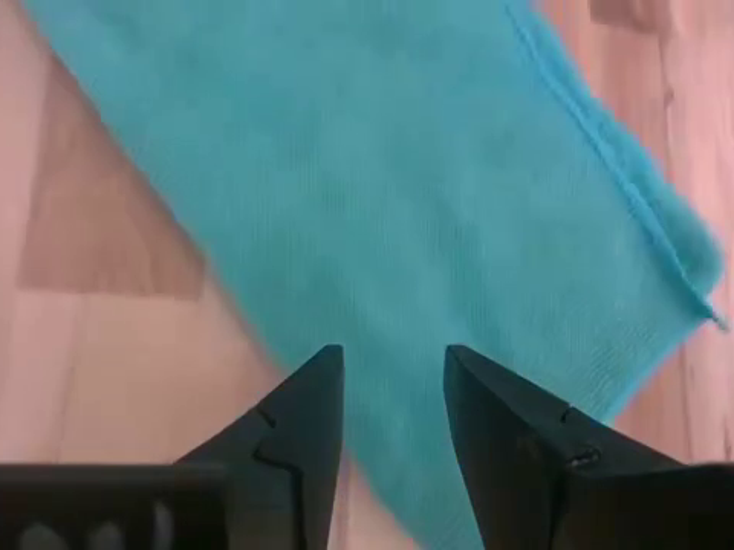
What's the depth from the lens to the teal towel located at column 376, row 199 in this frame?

15.4 cm.

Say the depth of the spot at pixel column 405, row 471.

14.2 cm.

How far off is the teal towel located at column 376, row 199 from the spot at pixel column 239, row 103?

5.0 cm.

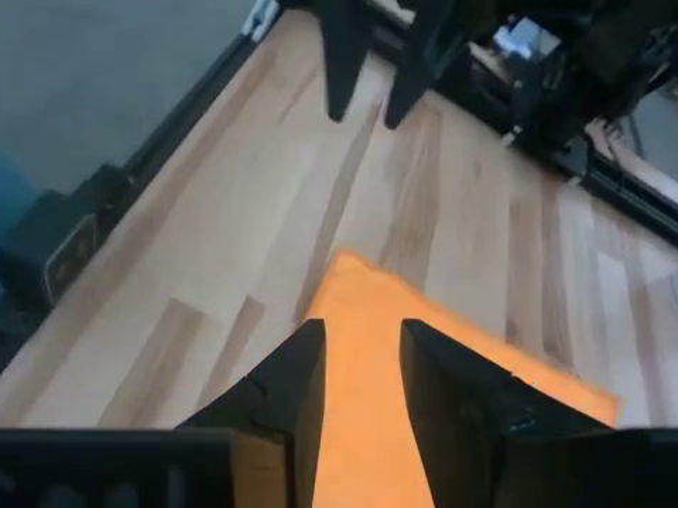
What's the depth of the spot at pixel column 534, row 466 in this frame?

5.2 cm.

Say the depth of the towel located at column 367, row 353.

33.8 cm.

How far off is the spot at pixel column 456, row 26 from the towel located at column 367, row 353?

21.9 cm.

